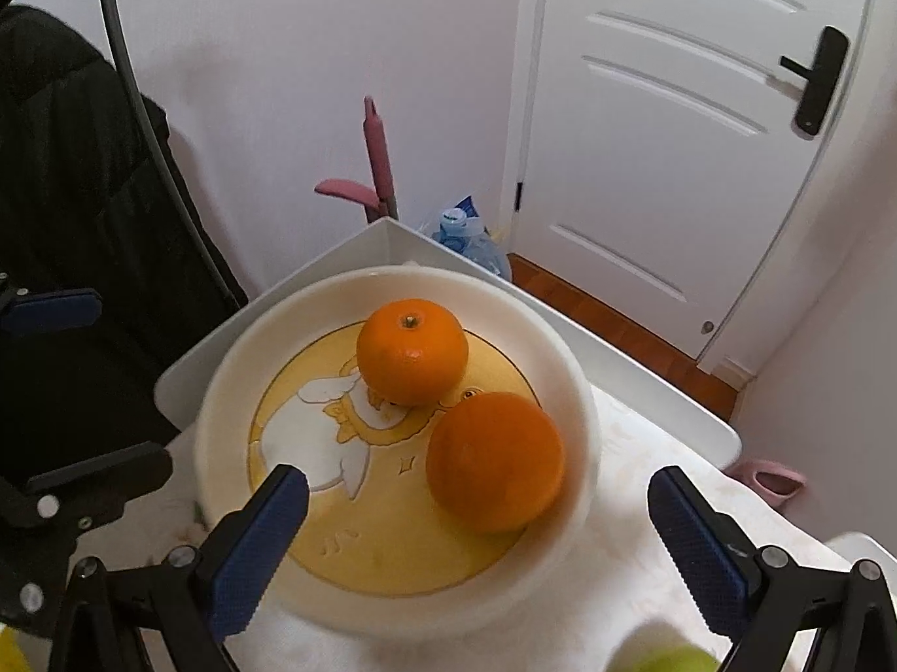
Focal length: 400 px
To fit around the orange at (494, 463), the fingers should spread 6 cm.
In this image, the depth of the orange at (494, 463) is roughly 15 cm.
